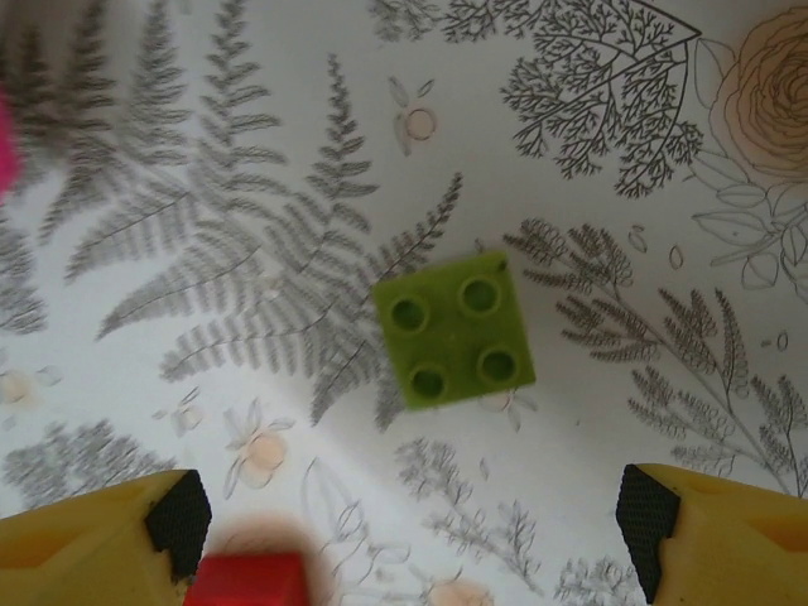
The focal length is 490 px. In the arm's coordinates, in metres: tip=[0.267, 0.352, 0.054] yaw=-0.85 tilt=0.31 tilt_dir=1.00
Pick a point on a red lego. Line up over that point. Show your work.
Red lego: pixel (268, 580)
Going straight down, the gripper lands at: (425, 411)
Gap right in the image ≈ -0.044 m
Gap up in the image ≈ -0.048 m
Image right, in the arm's axes = (cos(yaw), sin(yaw)) = (cos(-0.85), sin(-0.85)) = (0.660, -0.751)
Image up, in the arm's axes = (-sin(yaw), cos(yaw)) = (0.751, 0.660)
Move = gap right · image right + gap up · image up = -0.044 · (0.660, -0.751) + (-0.048) · (0.751, 0.660) = (-0.065, 0.001) m
Target = tip + move = (0.267, 0.352) + (-0.065, 0.001) = (0.202, 0.353) m
Distance to move = √((-0.065)² + 0.001²) = 0.065 m
Already lined up (within 0.02 m)? 0.065 ≥ 0.02, so no
